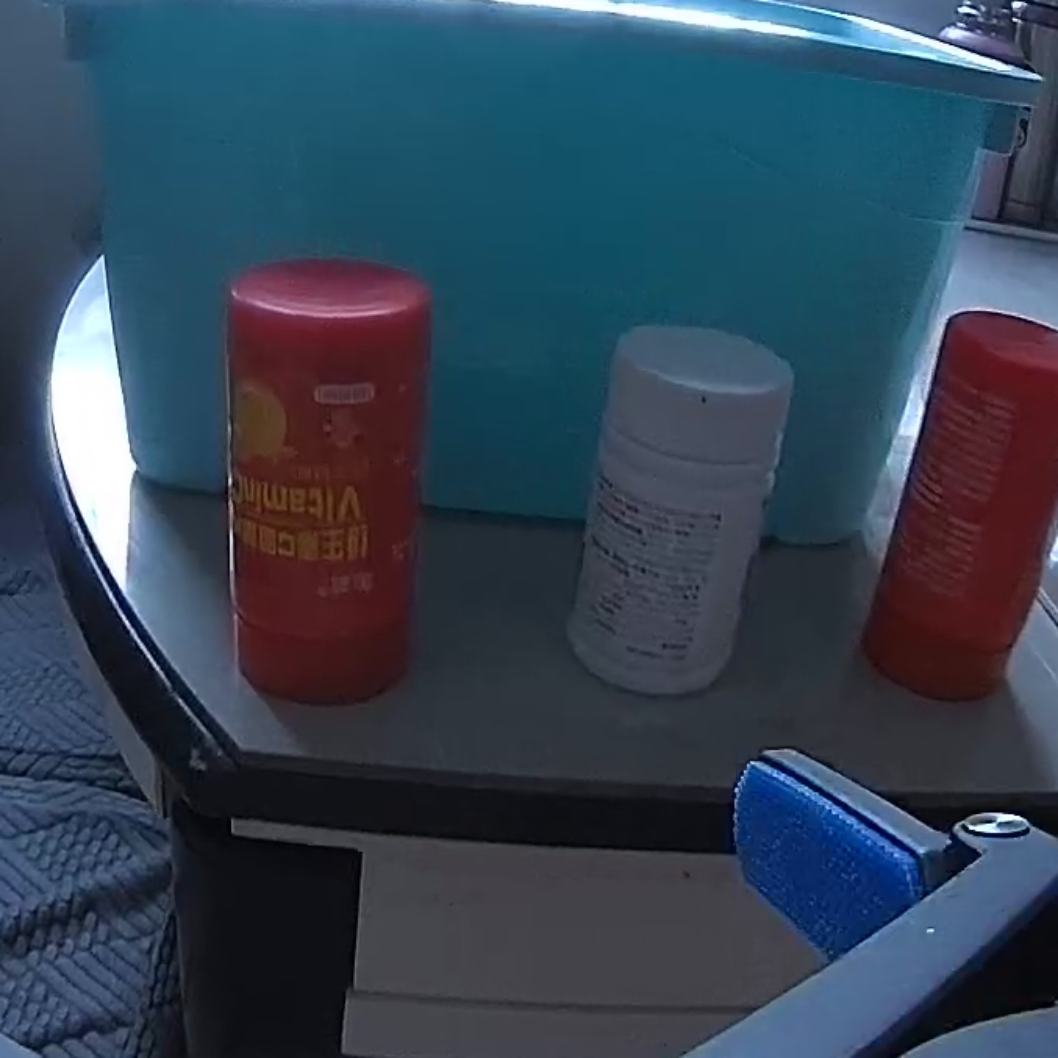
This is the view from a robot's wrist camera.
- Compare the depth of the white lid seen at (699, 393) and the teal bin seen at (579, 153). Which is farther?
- Looks like the teal bin.
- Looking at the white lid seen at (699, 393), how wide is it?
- Looks like 4 cm.
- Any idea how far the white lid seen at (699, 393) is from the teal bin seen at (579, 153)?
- Somewhere around 9 cm.
